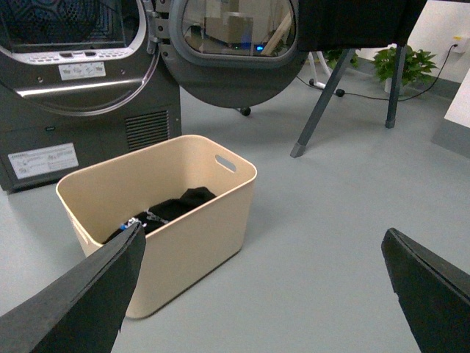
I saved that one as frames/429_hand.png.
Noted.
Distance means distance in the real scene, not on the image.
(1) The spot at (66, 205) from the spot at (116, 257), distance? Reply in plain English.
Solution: Approximately 0.562 metres.
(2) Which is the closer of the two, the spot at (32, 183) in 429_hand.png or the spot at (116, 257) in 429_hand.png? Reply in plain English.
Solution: Should be the spot at (116, 257) in 429_hand.png.
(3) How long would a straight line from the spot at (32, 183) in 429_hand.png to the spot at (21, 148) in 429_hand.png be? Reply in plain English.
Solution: ~0.128 metres
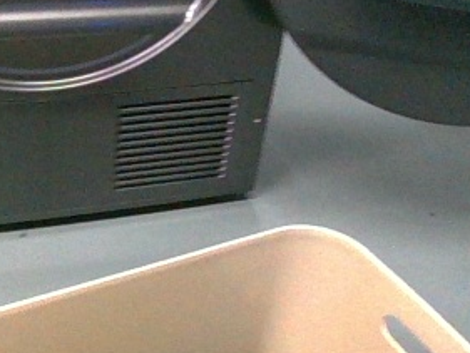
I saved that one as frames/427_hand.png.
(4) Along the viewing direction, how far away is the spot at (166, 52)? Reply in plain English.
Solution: Roughly 0.819 metres.
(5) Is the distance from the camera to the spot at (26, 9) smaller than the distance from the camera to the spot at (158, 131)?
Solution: Yes
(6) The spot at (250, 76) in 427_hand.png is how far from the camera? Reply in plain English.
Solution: I'd estimate 0.881 metres.
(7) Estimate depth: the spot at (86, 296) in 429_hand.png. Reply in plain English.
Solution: 0.068 metres from the camera.
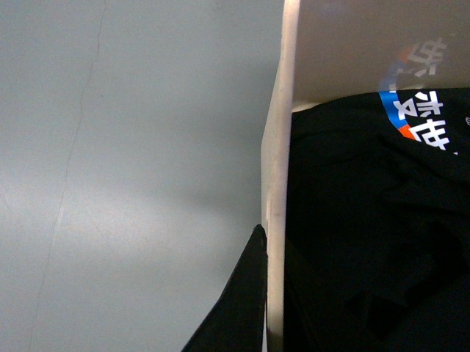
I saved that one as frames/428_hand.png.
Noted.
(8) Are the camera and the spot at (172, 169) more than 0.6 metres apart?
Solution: No
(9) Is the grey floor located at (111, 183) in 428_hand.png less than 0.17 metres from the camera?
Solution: No
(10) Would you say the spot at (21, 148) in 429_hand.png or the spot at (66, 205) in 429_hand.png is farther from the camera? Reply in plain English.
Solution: My answer is the spot at (21, 148) in 429_hand.png.
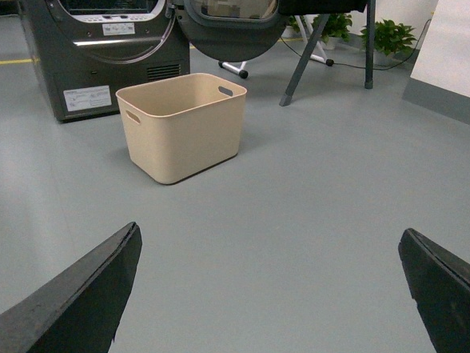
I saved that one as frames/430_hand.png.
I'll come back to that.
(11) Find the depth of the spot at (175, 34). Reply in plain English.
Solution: About 1.372 metres.
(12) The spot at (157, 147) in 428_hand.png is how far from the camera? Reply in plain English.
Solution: Estimated at 0.338 metres.
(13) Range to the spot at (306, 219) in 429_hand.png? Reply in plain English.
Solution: That's 0.940 metres.
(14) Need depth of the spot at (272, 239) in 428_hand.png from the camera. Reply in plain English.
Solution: Estimated at 0.076 metres.
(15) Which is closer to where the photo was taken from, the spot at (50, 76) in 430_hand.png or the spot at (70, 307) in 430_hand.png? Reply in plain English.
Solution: The spot at (70, 307) in 430_hand.png, it seems.
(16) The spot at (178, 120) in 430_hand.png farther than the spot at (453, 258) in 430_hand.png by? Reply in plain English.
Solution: The spot at (178, 120) in 430_hand.png is farther by 0.840 metres.
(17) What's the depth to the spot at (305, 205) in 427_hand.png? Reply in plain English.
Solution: It's about 1.041 metres away.
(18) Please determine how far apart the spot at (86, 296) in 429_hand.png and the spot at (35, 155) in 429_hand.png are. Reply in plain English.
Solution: Best guess: 1.072 metres.
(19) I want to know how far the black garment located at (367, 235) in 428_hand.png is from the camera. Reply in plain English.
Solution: The black garment located at (367, 235) in 428_hand.png sits about 0.241 metres away.
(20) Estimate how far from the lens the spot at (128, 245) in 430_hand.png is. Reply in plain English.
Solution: Close to 0.089 metres.
